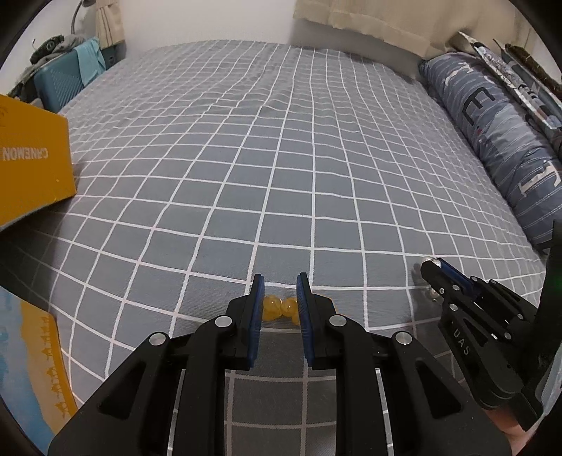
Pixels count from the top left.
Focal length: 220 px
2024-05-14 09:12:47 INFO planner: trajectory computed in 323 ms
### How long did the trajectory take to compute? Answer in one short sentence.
The trajectory took 323 ms to compute.

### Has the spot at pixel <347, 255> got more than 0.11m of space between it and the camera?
yes

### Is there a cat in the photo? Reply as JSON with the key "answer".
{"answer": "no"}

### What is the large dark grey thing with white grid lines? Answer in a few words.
A checked bedspread

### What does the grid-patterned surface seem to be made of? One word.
Fabric

